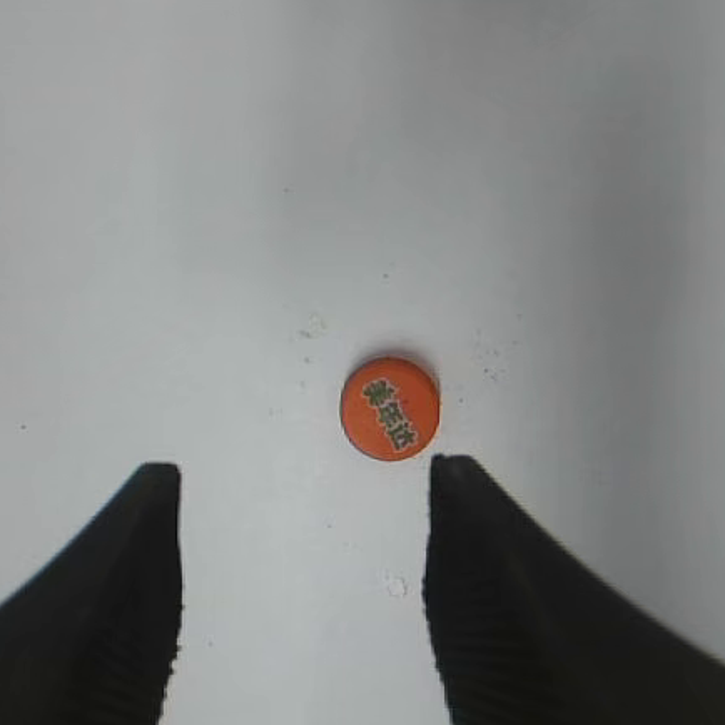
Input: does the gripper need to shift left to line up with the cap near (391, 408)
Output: no
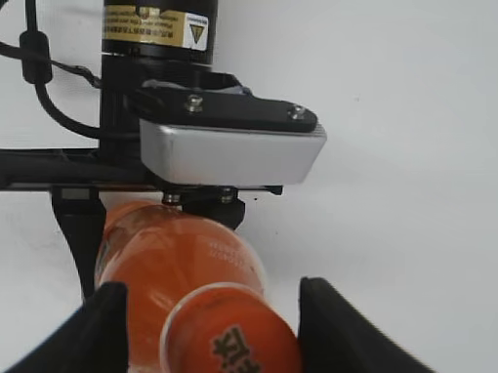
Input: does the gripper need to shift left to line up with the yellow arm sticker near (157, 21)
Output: yes
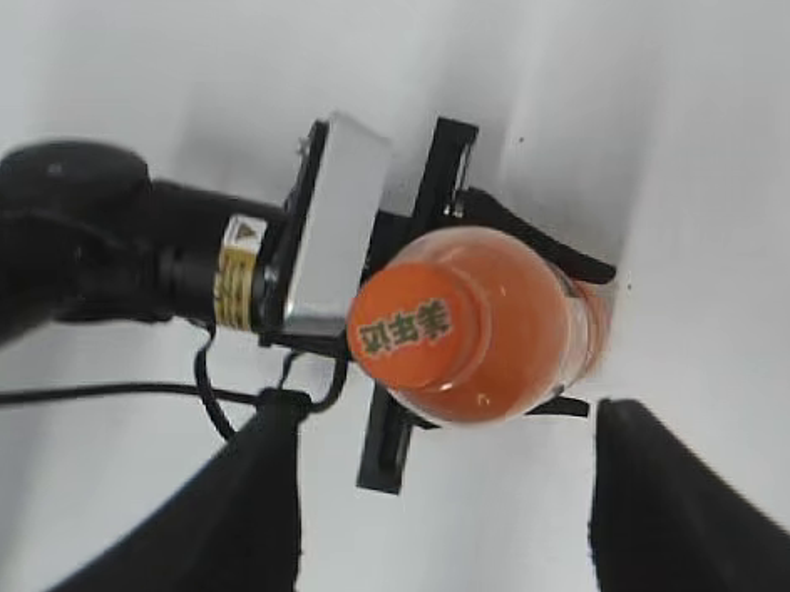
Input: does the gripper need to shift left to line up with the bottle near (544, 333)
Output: no
